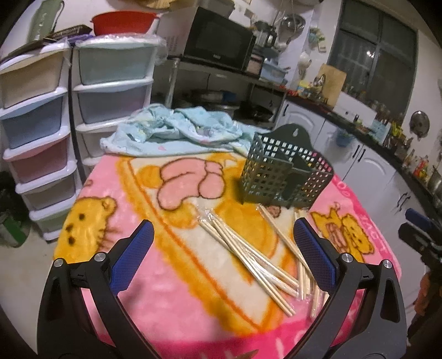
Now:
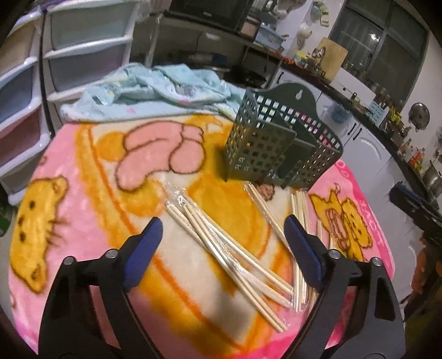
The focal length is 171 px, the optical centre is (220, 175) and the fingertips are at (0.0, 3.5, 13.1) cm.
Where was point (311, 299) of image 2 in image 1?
[314, 291]
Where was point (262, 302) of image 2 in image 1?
[274, 290]
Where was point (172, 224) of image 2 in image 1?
[203, 233]
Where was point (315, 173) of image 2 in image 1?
[313, 194]
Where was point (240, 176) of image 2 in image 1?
[253, 200]
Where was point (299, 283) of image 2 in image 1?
[303, 278]
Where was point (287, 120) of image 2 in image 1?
[288, 154]
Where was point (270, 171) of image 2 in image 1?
[276, 195]
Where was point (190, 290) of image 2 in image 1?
[218, 279]
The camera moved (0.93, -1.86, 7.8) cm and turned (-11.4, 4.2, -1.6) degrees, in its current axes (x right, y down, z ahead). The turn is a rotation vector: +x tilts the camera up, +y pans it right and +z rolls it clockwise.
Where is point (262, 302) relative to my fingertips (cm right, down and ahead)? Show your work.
Match in image 1: (274, 290)
Lens distortion: significant, but it mostly cancels in the depth
Without the rotation = (274, 290) rotated by (11.4, -4.2, 1.6) degrees = (253, 245)
Disparity in y = 245 - 302 = -57 px
Pixels from centre = 245 - 175 = 70 px
Depth = (focal length * move down - pixels from centre * move ahead) / disparity = (171 * (-1.86) - 70 * 7.8) / (-57) = (-318.06 - 546) / (-57) = -864.06 / (-57) = 15.2 cm
Right of the camera ~ 4.7 cm
Down from the camera ~ 14.5 cm
Offset = (right, down, depth) - fingertips = (4.7, 14.5, 15.2) - (0.0, 3.5, 13.1) = (4.7, 11.0, 2.1) cm
Is that point where the fingertips would close? no
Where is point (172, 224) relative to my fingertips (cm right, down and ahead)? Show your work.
Match in image 1: (203, 233)
Lens distortion: small
Without the rotation = (203, 233) rotated by (11.4, -4.2, 1.6) degrees = (190, 197)
Disparity in y = 197 - 224 = -27 px
Pixels from centre = 197 - 175 = 22 px
Depth = (focal length * move down - pixels from centre * move ahead) / disparity = (171 * (-1.86) - 22 * 7.8) / (-27) = (-318.06 - 171.6) / (-27) = -489.66 / (-27) = 18.1 cm
Right of the camera ~ -5.5 cm
Down from the camera ~ 5.4 cm
Offset = (right, down, depth) - fingertips = (-5.5, 5.4, 18.1) - (0.0, 3.5, 13.1) = (-5.5, 1.9, 5.0) cm
Is that point where the fingertips would close? no
